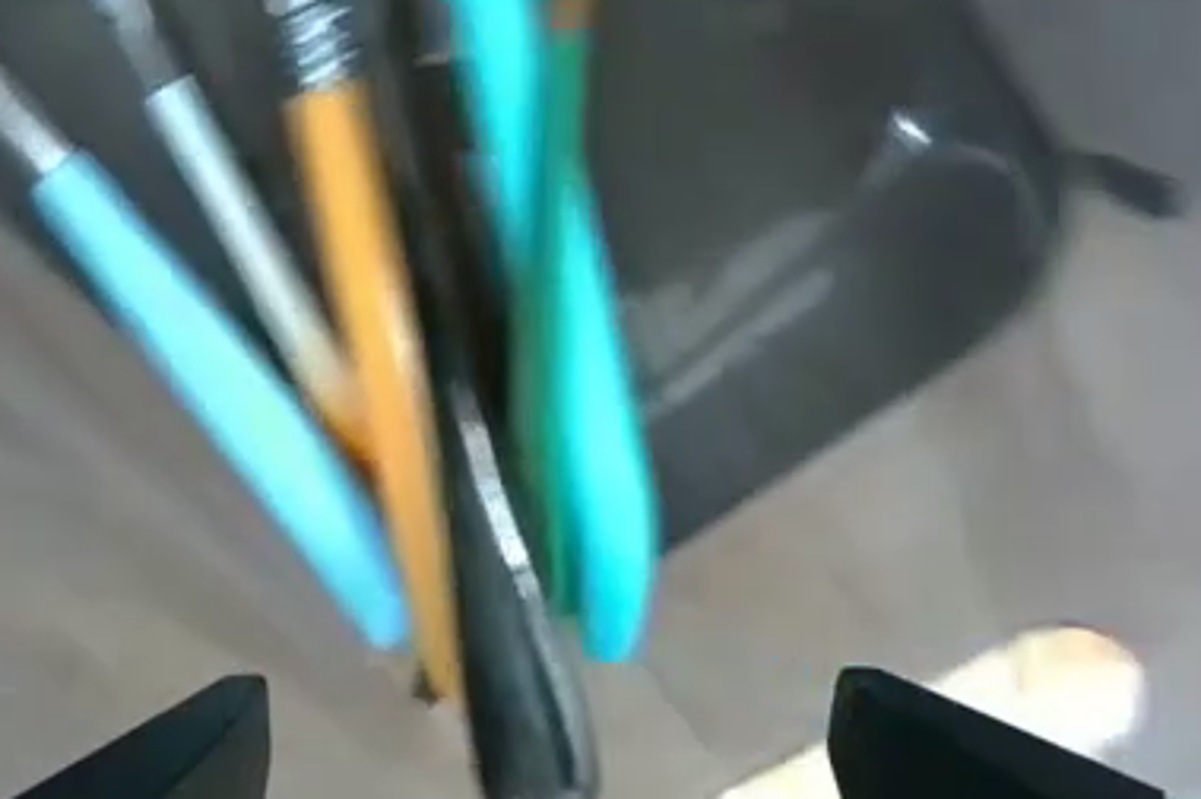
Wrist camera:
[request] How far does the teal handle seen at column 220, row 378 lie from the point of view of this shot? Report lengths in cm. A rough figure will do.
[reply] 16 centimeters
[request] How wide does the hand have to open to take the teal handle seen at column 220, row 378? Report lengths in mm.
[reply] 14 millimeters
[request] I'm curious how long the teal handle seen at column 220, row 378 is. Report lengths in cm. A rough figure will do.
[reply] 8 centimeters
